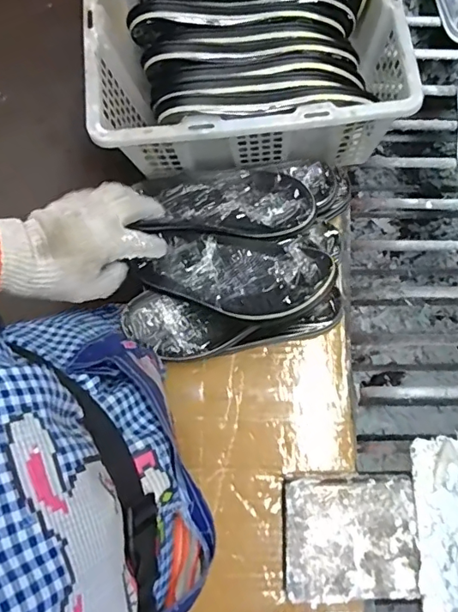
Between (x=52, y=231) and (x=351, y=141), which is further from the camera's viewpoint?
(x=351, y=141)

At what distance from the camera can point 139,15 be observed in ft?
1.582

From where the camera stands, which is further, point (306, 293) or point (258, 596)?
point (258, 596)

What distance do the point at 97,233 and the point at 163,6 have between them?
0.798ft

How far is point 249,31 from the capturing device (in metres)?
0.496

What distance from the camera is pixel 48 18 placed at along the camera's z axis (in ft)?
5.656

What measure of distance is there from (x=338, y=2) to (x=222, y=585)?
636 millimetres

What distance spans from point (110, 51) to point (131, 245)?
23.3 cm

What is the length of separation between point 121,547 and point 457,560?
0.341m

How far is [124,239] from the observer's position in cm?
49.3

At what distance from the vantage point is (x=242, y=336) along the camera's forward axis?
21.86 inches

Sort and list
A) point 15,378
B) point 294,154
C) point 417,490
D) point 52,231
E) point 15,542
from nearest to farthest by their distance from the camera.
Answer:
point 15,542 → point 15,378 → point 52,231 → point 417,490 → point 294,154

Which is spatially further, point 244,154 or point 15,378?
point 244,154

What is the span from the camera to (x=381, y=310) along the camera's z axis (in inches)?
46.46

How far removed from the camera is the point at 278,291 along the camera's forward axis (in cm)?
50.0

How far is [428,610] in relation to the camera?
0.503 meters

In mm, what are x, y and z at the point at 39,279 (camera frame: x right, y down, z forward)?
(-170, -27, 465)

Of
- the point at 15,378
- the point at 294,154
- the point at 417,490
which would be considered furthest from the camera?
the point at 294,154

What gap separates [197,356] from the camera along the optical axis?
1.818 feet

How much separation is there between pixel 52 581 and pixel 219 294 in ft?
0.990

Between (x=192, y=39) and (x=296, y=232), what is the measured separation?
0.767 ft

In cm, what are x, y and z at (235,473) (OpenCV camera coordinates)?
(1.0, 18.0, 56.8)

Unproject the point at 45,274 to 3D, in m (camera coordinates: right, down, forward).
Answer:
(-0.164, -0.031, 0.465)
